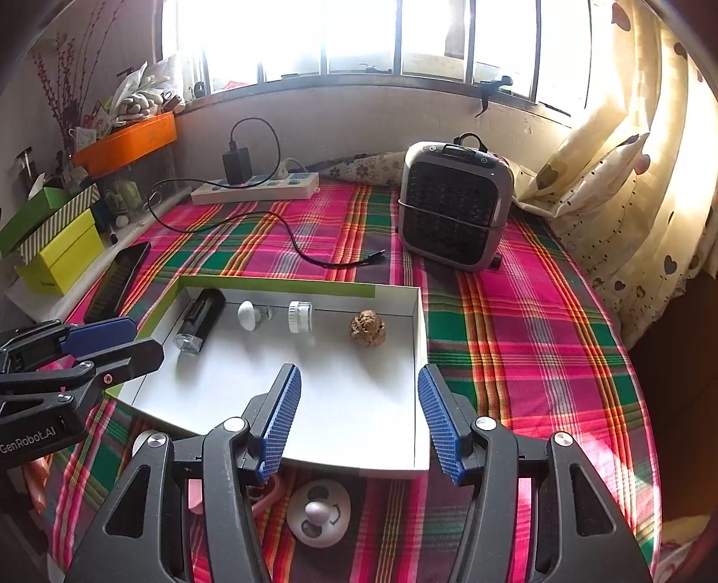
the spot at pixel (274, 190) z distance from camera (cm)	43.2
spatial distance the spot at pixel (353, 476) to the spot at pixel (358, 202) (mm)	390
